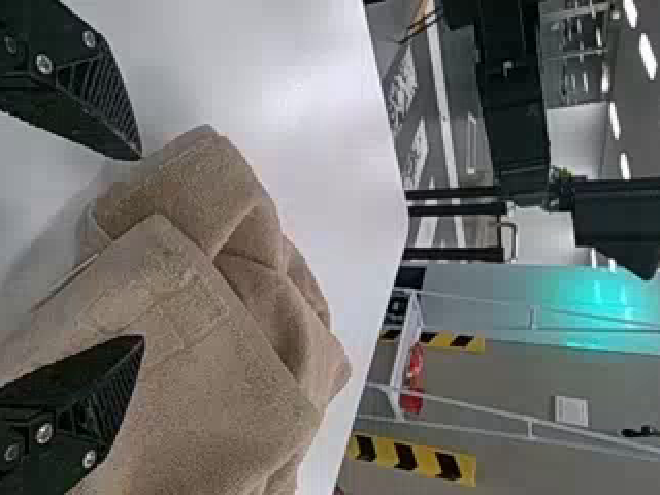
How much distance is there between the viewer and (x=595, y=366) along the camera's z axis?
210.3cm

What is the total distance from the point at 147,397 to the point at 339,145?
400mm

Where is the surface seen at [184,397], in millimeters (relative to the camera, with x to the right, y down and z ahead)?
(-84, 86, 253)

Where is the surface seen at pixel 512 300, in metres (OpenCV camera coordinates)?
(0.977, 0.283, 2.450)

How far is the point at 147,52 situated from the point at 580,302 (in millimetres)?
2570

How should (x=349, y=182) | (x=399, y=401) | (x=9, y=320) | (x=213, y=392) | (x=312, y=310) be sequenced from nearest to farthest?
(x=9, y=320) < (x=213, y=392) < (x=312, y=310) < (x=349, y=182) < (x=399, y=401)

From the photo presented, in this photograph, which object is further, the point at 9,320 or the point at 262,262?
the point at 262,262

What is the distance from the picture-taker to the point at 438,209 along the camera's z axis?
2484 mm

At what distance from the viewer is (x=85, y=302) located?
0.697ft

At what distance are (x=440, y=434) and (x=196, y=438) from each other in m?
2.009

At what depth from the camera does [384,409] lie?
7.092ft

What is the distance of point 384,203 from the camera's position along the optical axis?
2.315ft

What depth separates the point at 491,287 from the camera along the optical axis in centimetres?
256.5

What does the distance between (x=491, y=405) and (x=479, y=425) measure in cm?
13.1

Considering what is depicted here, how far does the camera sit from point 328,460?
0.517 metres

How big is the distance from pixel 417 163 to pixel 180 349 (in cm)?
429.1

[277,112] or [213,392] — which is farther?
[277,112]

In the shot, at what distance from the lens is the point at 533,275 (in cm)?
259.3

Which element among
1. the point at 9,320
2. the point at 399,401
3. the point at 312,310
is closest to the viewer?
the point at 9,320

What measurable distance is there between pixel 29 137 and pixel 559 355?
239.7 centimetres

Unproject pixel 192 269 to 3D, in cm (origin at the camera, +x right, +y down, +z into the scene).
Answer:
(-7.2, 1.1, 23.2)

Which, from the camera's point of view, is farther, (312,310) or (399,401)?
(399,401)

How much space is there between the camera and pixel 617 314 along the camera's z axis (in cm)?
228.8
